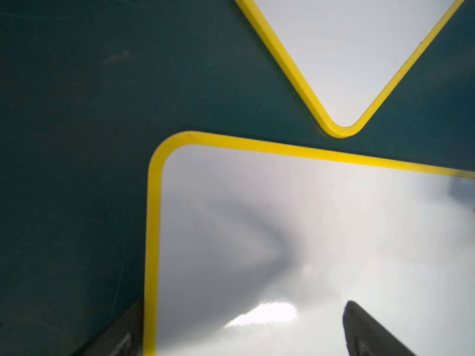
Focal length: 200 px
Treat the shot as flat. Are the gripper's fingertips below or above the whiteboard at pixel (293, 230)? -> below
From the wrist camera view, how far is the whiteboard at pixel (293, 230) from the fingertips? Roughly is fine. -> roughly 45 millimetres
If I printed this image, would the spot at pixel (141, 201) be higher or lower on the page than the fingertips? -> higher
